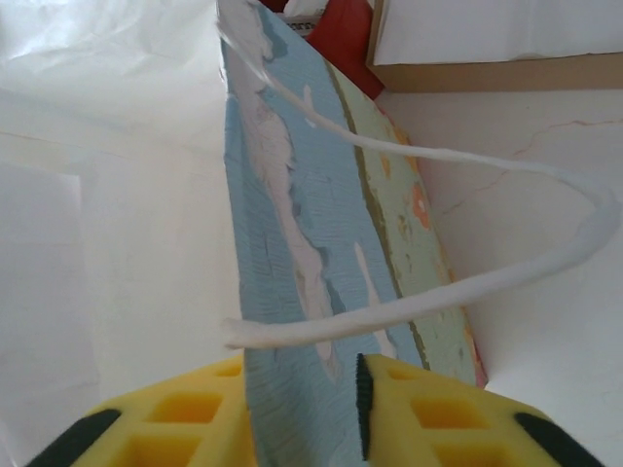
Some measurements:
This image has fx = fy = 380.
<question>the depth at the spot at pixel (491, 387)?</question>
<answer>0.282 m</answer>
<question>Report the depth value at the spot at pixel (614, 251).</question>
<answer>0.249 m</answer>
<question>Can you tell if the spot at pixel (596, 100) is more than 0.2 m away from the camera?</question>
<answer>yes</answer>
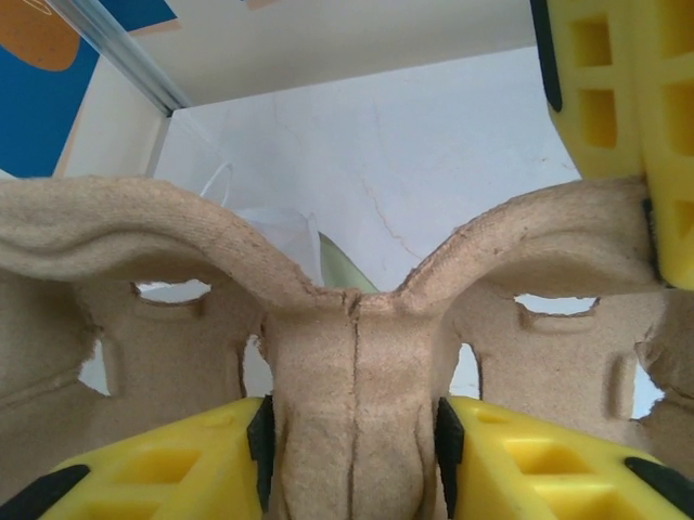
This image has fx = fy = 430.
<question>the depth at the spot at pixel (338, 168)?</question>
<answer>0.588 m</answer>
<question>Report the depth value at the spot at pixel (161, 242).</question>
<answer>0.076 m</answer>
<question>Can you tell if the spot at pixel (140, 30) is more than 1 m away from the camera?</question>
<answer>no</answer>
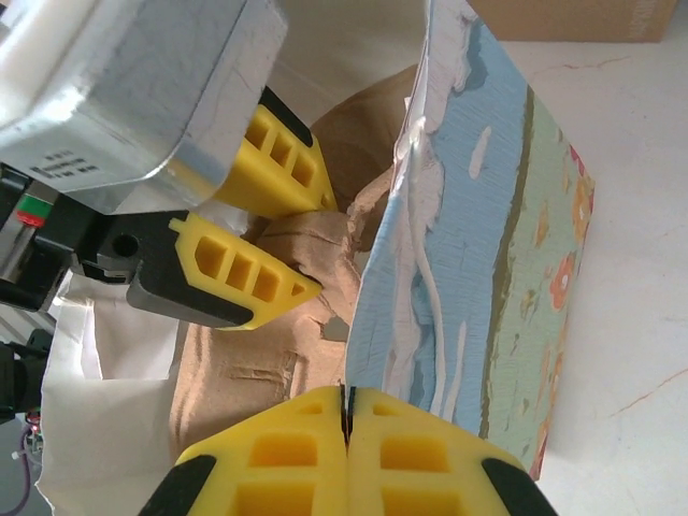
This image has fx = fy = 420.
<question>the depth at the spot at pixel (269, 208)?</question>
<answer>0.163 m</answer>
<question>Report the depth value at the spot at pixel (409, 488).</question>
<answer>0.057 m</answer>
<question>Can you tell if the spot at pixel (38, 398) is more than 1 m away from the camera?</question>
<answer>no</answer>
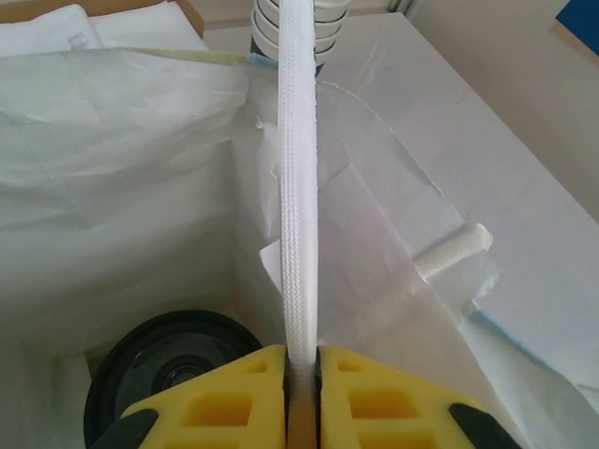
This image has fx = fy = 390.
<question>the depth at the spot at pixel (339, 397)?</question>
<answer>0.067 m</answer>
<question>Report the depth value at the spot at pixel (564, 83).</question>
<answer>0.558 m</answer>
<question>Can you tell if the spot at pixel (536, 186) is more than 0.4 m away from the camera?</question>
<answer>yes</answer>
